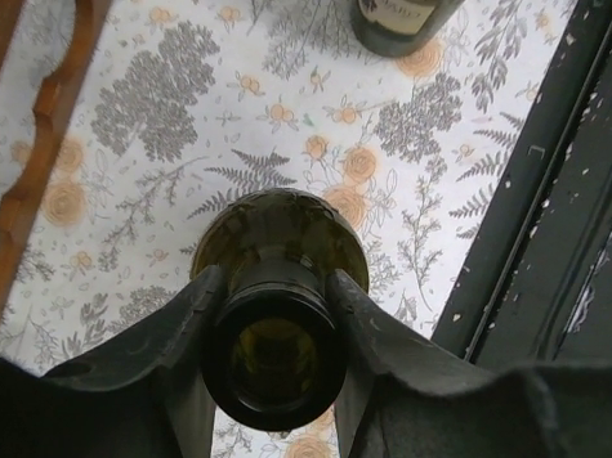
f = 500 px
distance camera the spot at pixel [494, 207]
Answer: The camera is 0.438 m from the spot at pixel [494, 207].
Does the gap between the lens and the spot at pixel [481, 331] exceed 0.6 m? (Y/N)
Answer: N
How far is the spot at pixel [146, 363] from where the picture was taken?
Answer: I'd estimate 0.077 m.
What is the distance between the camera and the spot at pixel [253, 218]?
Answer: Somewhere near 0.207 m.
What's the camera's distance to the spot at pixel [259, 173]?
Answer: I'd say 0.425 m.
